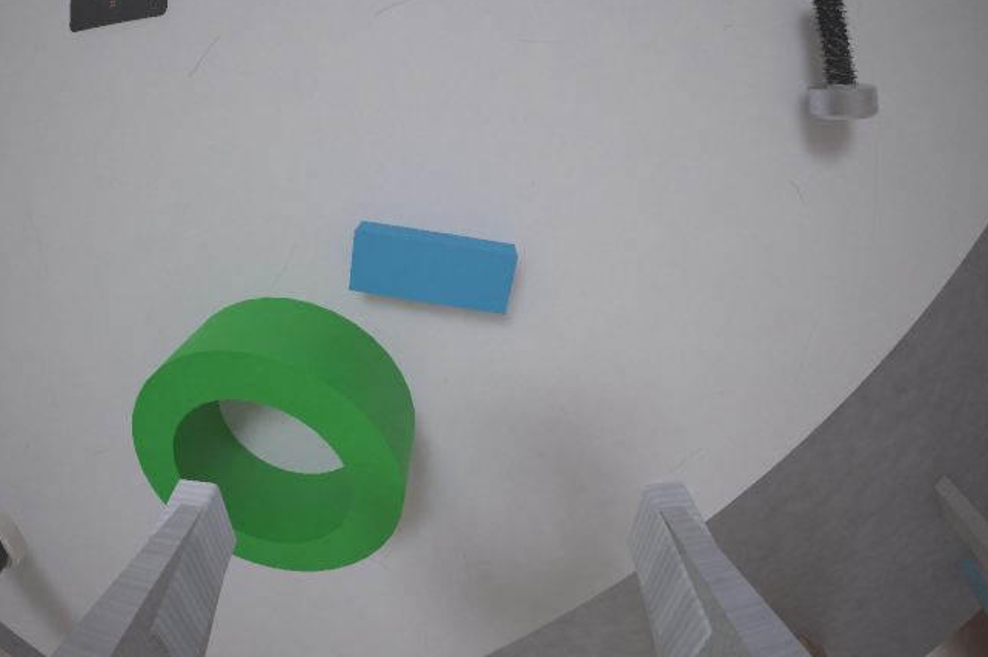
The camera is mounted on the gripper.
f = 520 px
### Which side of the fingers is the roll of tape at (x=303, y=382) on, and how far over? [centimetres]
left: 4.3 cm

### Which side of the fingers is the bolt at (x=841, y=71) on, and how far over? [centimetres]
right: 15.5 cm

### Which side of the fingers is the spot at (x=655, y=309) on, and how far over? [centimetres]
right: 9.3 cm

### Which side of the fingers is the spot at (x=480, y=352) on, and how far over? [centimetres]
right: 2.0 cm

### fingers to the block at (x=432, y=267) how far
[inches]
4.4 in

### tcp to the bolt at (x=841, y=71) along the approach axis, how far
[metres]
0.098 m

